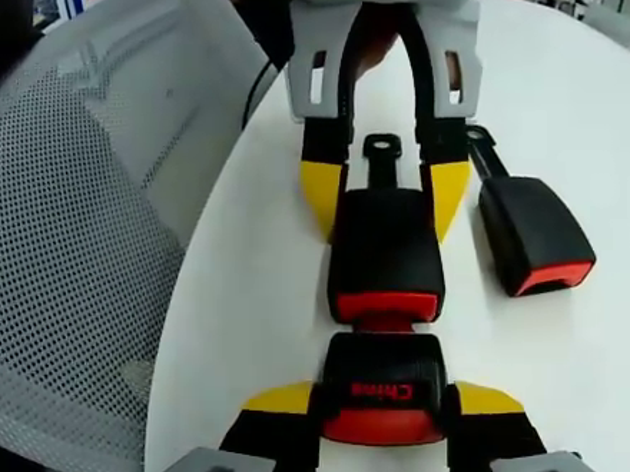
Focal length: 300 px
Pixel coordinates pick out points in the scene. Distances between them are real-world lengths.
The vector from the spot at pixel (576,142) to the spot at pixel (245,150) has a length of 32 cm.
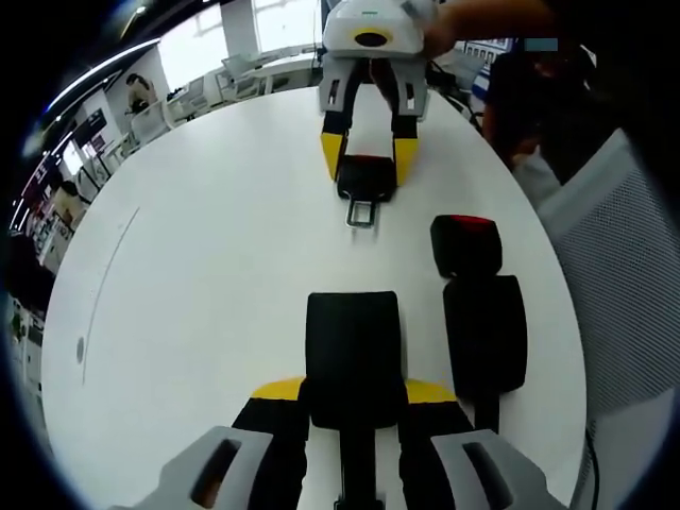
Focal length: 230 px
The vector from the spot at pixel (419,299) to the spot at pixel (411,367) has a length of 5 cm.
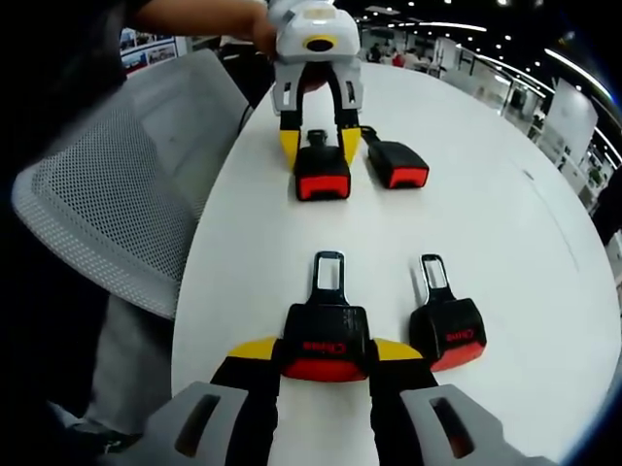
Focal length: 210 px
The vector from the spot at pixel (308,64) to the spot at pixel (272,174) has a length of 14 cm.
